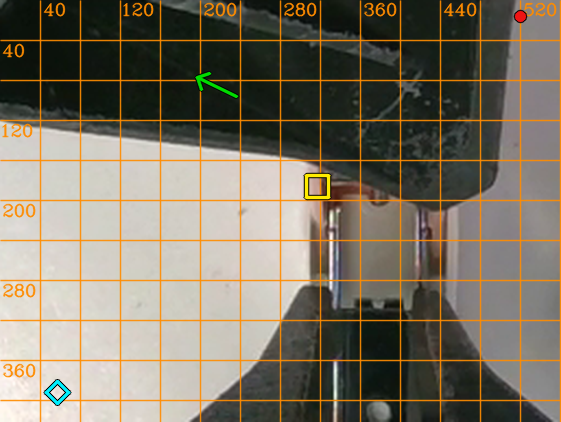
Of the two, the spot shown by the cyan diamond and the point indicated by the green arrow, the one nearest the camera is the point indicated by the green arrow.
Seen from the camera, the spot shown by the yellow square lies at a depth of 17 cm.
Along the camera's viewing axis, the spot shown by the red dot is 18 cm out.
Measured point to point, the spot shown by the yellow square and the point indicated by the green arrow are 6 cm apart.
